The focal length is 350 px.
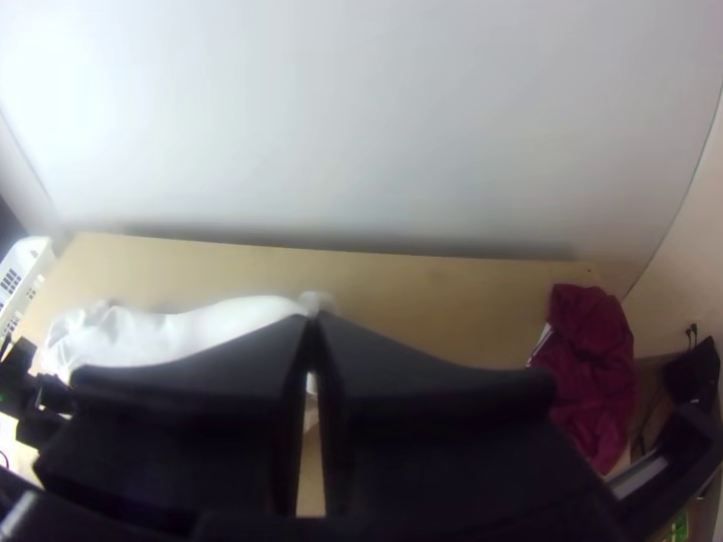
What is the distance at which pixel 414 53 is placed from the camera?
41.4 centimetres

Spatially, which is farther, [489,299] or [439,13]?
[489,299]

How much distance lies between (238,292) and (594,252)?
0.752 m

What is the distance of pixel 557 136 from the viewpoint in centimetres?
47.5

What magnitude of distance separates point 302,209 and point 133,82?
0.441 metres

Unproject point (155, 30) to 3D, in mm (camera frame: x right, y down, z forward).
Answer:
(-341, -404, 399)

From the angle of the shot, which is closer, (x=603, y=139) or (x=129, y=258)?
(x=603, y=139)

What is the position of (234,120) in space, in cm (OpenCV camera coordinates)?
(-22.2, -26.4, 53.9)

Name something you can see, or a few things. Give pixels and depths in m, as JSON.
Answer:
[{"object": "shirt", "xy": [204, 325], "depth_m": 0.471}]

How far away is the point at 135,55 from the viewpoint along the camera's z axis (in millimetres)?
436

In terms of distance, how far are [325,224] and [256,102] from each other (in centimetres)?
28.9

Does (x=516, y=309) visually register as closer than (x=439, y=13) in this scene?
No

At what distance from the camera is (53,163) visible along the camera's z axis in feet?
2.271

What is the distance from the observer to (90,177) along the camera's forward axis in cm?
71.0

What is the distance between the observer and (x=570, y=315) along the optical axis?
0.443 meters

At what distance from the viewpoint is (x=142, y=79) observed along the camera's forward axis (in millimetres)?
478

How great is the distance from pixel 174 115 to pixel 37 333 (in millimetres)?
577

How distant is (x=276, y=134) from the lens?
0.554m
